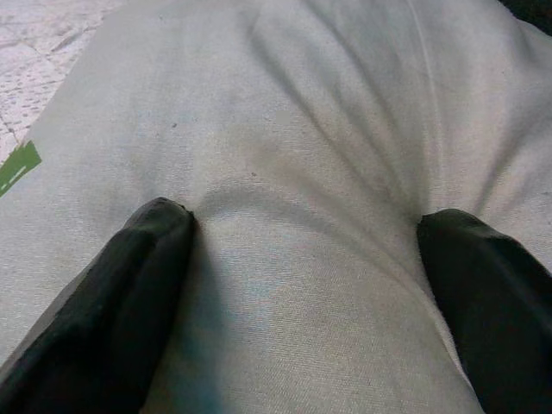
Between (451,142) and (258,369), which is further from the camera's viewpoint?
(451,142)

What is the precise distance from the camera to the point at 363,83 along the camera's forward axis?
0.115 meters

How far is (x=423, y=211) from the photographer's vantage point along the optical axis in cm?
10.5

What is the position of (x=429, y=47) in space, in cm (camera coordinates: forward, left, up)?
(12.9, -5.6, 5.7)

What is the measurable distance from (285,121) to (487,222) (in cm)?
6.5

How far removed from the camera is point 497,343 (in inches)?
2.68

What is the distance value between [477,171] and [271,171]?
6.4cm

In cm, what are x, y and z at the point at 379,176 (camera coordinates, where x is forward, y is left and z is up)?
(10.4, -3.1, 0.8)

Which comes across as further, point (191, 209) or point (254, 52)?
point (254, 52)

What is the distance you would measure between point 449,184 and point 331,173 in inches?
1.55

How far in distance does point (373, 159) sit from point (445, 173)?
2.4 cm

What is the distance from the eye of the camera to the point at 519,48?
0.123 m

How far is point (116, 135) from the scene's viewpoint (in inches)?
4.35

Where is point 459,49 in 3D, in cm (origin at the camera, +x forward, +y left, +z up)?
(12.7, -6.6, 5.6)

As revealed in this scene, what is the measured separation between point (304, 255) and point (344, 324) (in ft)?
0.059

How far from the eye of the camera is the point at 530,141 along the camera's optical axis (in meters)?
0.108

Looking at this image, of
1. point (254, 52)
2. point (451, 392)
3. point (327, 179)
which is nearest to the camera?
point (451, 392)

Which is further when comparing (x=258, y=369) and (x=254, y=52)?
(x=254, y=52)

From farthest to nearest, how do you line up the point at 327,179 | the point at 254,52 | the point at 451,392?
the point at 254,52, the point at 327,179, the point at 451,392

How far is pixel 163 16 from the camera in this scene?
0.145 m

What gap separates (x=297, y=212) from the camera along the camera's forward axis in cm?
9.1

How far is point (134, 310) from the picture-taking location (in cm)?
6.4

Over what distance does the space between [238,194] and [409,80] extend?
74 mm
